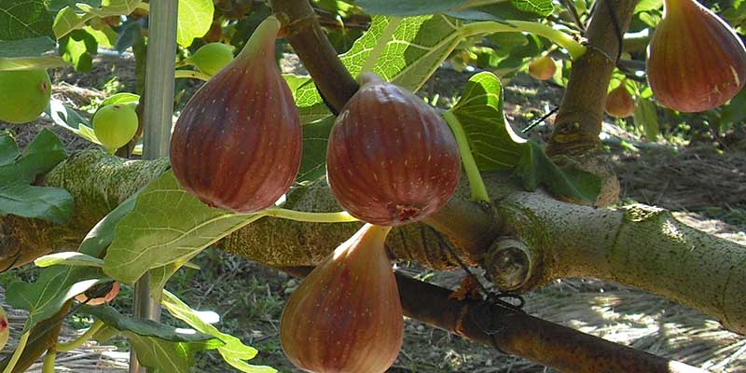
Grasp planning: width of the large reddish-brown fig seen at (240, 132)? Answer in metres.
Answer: 0.049
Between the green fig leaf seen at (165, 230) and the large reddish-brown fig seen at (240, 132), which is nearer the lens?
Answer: large reddish-brown fig
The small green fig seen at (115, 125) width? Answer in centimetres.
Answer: 2.8
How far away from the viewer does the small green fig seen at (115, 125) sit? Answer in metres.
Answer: 0.856
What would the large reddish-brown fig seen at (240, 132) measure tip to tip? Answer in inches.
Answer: 3.1
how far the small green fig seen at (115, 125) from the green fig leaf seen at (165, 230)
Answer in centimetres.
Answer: 19.5
